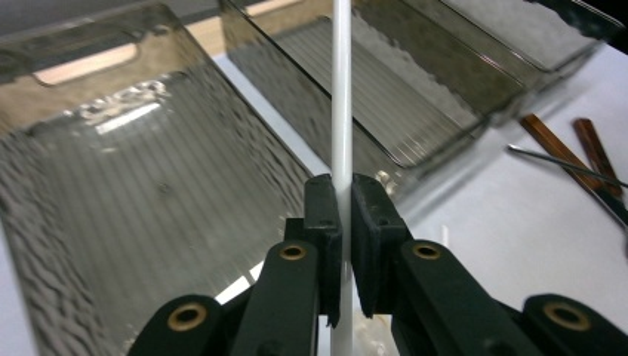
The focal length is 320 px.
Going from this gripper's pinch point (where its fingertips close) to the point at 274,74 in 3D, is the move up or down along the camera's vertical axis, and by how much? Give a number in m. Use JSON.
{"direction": "up", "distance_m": 0.101}

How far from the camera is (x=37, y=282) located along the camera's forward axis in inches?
6.39

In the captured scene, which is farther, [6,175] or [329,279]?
[6,175]

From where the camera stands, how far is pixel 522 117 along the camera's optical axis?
13.69 inches

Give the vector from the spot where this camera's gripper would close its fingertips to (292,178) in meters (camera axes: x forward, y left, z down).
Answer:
(0.108, 0.024, -0.007)

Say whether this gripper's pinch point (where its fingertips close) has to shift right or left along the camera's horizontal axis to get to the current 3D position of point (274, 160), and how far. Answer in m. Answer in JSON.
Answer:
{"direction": "left", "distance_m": 0.038}

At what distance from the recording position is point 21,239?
0.172 metres

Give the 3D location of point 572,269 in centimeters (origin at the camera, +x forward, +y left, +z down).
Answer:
(26.4, -21.4, 7.5)

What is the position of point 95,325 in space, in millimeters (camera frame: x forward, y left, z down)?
(200, 137, 92)

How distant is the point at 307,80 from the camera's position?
0.820 feet

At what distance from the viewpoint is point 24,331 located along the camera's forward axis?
0.204 meters

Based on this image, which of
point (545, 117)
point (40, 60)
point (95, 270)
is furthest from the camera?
point (545, 117)

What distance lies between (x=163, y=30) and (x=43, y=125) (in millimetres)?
139

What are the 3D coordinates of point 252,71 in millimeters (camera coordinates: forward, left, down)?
(328, 63, -109)

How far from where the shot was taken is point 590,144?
33.2 centimetres

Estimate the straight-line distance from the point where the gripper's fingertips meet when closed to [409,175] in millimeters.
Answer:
124

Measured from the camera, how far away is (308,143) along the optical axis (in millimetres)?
302

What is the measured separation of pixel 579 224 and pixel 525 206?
4.9cm

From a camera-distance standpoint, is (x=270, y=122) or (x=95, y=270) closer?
(x=95, y=270)

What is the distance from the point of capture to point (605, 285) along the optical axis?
25.9cm

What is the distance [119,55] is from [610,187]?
47.7 centimetres

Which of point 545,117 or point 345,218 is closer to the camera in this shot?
point 345,218

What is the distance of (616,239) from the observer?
11.15 inches

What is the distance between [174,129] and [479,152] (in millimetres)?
299

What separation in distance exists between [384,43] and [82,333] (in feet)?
1.214

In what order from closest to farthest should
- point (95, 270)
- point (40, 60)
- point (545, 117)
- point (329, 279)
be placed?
1. point (329, 279)
2. point (95, 270)
3. point (40, 60)
4. point (545, 117)
